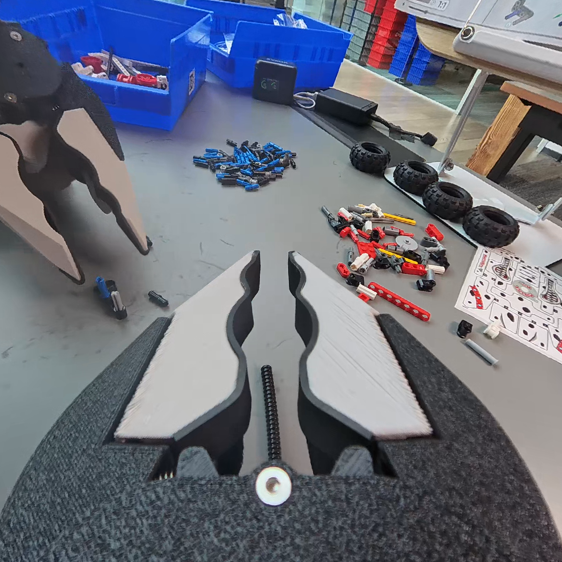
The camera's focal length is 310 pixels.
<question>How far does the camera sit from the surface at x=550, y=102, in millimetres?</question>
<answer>The camera is 1273 millimetres from the surface at x=550, y=102.</answer>
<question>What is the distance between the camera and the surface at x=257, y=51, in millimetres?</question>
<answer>I'd say 576 millimetres.</answer>
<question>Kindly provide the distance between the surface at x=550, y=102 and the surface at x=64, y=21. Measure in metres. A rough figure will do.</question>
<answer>Just about 1.65 metres.</answer>
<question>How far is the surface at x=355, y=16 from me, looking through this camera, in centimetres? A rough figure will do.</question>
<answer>Close to 457 centimetres.</answer>
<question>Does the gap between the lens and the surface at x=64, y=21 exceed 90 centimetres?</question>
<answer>no</answer>
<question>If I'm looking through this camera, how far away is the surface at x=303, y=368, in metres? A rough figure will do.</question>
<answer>I'd estimate 0.08 metres.</answer>
